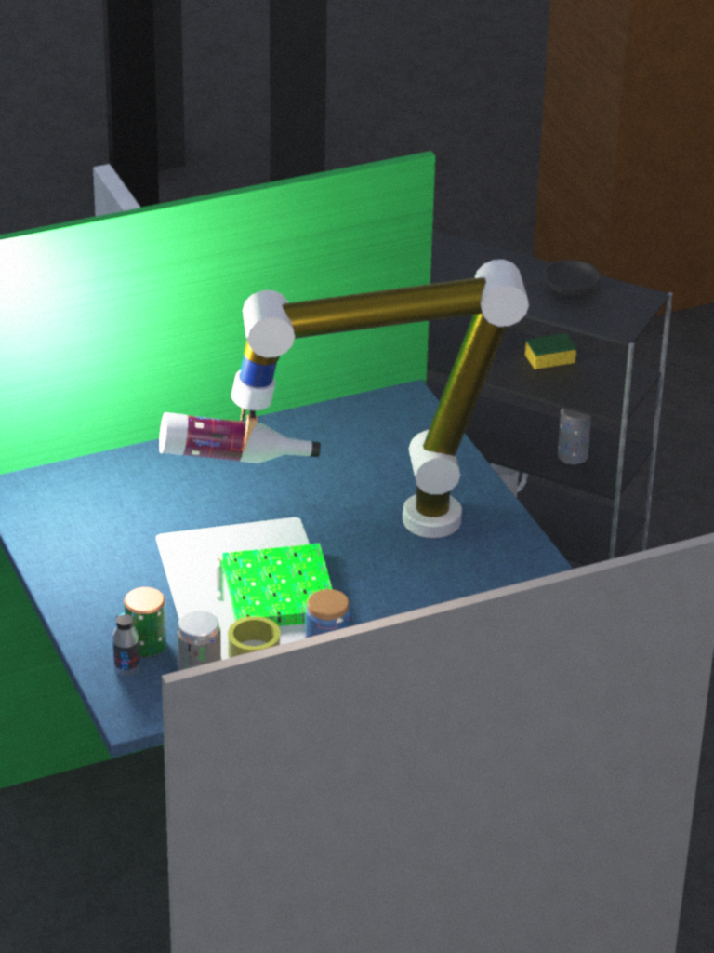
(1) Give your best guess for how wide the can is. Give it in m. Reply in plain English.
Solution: For the can, the width is 0.06 m.
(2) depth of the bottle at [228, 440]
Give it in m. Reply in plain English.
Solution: The photo places the bottle at [228, 440] at a depth of 4.90 m.
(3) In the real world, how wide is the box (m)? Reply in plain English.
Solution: The breadth of the box is about 0.19 m.
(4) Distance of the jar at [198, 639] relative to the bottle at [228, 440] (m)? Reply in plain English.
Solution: As the crow flies, the bottle at [228, 440] to the jar at [198, 639] is 0.46 m.
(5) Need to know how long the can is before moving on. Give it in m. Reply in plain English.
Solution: Along its longest axis, the can measures 0.13 m.
